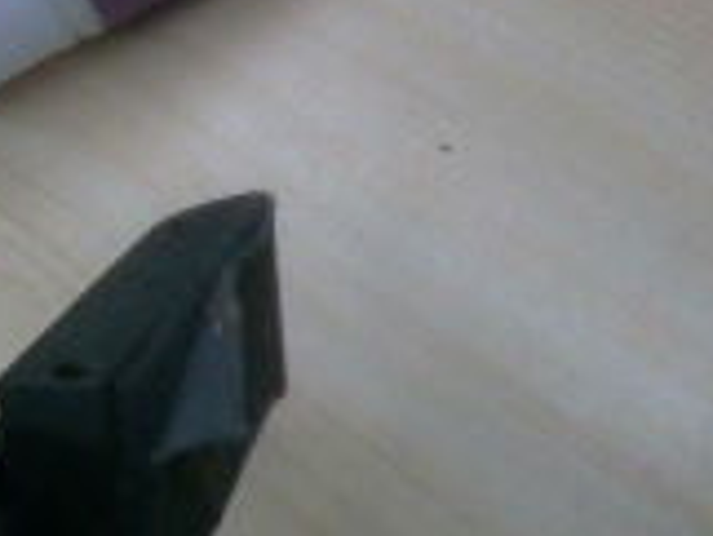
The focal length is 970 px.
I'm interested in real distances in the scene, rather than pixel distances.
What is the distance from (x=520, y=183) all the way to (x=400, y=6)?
0.035 metres

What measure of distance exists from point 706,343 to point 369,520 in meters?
0.048

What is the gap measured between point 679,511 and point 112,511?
0.242 ft

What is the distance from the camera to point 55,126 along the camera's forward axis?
147 mm

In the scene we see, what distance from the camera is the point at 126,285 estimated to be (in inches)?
3.16

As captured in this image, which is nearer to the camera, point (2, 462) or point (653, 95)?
point (2, 462)

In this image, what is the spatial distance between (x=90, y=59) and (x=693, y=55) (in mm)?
90

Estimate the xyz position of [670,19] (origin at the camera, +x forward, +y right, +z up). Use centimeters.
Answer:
(13.8, 4.7, 3.7)

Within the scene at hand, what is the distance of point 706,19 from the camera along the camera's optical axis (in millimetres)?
137

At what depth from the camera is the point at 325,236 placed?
0.135 metres

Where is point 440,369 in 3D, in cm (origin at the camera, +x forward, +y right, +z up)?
(12.6, 1.1, -1.3)

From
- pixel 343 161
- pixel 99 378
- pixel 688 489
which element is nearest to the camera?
pixel 99 378

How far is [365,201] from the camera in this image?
13.6 cm

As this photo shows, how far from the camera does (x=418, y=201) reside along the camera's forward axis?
5.30 inches

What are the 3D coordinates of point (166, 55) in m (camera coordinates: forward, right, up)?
(0.149, -0.028, 0.032)

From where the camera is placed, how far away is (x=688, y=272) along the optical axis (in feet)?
0.410

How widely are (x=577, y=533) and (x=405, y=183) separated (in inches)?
2.04

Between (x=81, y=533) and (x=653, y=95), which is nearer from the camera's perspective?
(x=81, y=533)

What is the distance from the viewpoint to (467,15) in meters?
0.143

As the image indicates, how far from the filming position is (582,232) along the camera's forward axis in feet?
0.423

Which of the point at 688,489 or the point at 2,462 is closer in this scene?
the point at 2,462

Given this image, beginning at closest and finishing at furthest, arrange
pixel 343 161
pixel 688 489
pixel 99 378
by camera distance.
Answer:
pixel 99 378, pixel 688 489, pixel 343 161

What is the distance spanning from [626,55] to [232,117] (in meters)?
0.059
